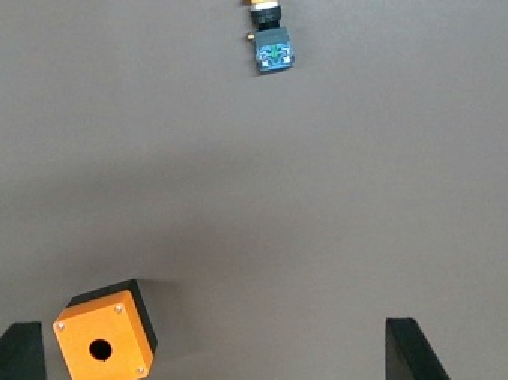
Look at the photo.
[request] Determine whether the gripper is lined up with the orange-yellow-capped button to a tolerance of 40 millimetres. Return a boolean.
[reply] False
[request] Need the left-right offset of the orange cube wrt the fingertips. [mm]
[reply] 124 millimetres to the left.
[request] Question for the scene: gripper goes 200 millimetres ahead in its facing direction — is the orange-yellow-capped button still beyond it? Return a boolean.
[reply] True
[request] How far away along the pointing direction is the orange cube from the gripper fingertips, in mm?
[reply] 364 millimetres.
